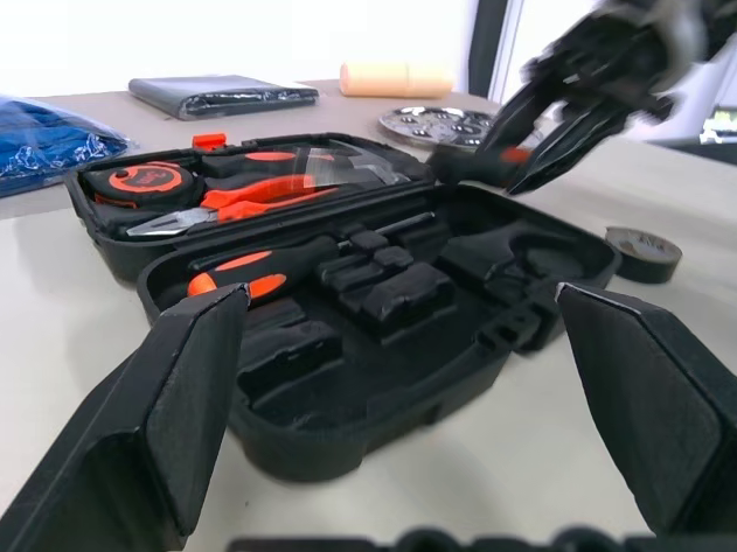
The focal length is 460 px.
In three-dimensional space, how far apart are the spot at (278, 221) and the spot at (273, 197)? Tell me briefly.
Around 5.2 cm.

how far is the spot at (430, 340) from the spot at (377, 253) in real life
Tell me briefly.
I get 6.0 cm.

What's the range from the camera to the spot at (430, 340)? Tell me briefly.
21.0 cm from the camera.

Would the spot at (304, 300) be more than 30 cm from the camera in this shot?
No.

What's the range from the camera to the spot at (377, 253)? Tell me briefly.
That's 24.7 cm.

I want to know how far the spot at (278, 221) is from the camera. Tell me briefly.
25.8 cm or so.

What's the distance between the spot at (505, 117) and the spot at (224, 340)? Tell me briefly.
It comes to 26.5 cm.

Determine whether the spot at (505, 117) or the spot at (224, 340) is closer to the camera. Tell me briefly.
The spot at (224, 340) is closest.

